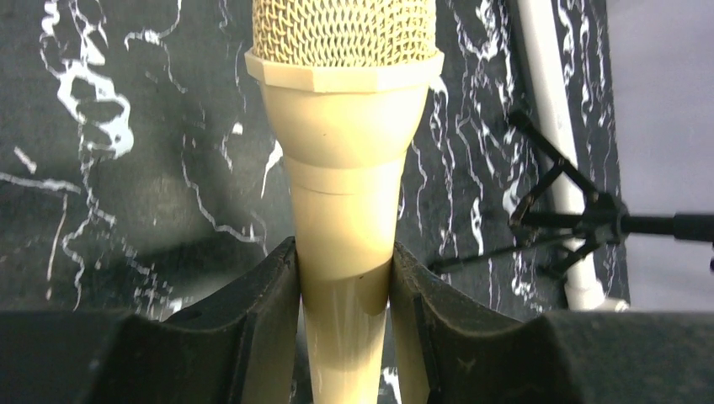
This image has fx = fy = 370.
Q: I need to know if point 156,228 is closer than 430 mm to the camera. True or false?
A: true
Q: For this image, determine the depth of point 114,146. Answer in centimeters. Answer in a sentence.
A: Seen from the camera, point 114,146 lies at a depth of 16.8 cm.
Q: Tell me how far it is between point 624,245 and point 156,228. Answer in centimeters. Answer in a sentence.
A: The Euclidean distance from point 624,245 to point 156,228 measures 55.1 cm.
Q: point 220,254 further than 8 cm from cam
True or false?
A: true
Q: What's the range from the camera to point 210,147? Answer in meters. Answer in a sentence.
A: From the viewpoint of this photo, point 210,147 is 0.191 m away.
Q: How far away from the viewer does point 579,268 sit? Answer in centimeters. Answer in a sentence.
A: From the lens, point 579,268 is about 36.5 cm away.
